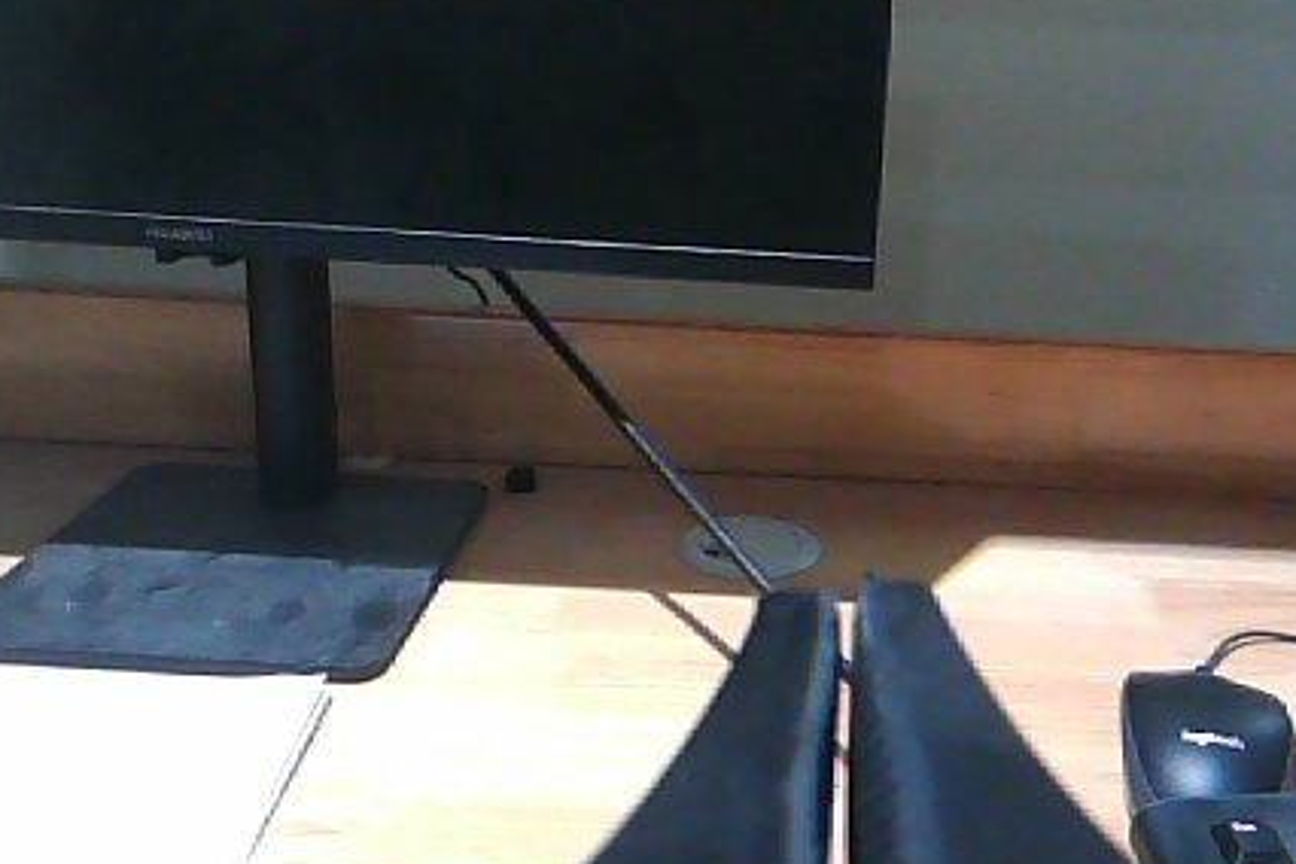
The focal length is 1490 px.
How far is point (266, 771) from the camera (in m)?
0.513
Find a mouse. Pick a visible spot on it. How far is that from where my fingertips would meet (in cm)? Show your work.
Where the fingertips would meet: pixel (841, 689), depth ≈ 12.0 cm
Mouse: pixel (1197, 731), depth ≈ 54.7 cm
Ahead = object depth - fingertip depth = 54.7 - 12.0 = 42.7 cm
Right of the fingertips ≈ 13.0 cm
Down from the fingertips ≈ 12.1 cm
Straight-line distance = √(ahead² + right² + down²) = √(42.7² + 13.0² + 12.1²) = 46.2 cm
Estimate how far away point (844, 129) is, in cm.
57.9
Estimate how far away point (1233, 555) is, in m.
0.745
